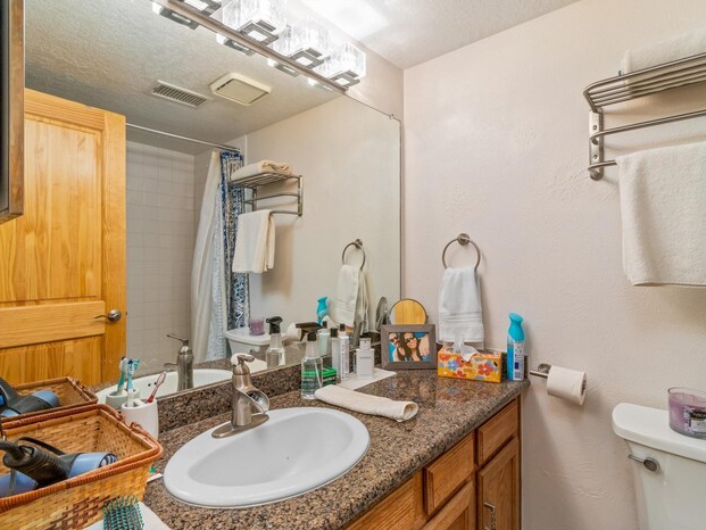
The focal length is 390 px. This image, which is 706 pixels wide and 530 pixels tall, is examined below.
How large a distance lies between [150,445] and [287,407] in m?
0.55

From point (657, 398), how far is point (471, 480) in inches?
25.9

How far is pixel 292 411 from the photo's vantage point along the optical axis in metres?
1.12

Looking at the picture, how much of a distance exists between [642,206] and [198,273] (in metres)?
1.31

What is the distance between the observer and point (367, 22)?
58.2 inches

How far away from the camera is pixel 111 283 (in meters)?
0.97

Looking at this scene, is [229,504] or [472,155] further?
[472,155]

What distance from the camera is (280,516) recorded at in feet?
2.19

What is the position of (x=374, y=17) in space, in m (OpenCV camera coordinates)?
(0.08, -0.93, 1.45)

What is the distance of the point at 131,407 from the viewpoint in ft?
2.82

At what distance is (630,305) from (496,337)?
47 cm

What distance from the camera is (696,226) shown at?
3.42 feet

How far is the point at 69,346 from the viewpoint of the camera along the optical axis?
0.91 metres

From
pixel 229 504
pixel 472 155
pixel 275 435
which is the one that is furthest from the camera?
pixel 472 155

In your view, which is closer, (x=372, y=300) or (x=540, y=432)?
(x=540, y=432)

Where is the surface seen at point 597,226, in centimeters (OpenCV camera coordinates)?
(84, -13, 133)

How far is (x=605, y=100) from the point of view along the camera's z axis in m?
1.26

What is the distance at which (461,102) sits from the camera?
165 cm

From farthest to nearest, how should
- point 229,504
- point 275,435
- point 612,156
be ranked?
point 612,156 > point 275,435 > point 229,504

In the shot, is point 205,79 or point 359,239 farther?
point 359,239

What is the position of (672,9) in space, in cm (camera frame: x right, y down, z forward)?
(99, -79, 120)

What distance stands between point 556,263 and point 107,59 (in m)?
1.53

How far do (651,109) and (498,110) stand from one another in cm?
50
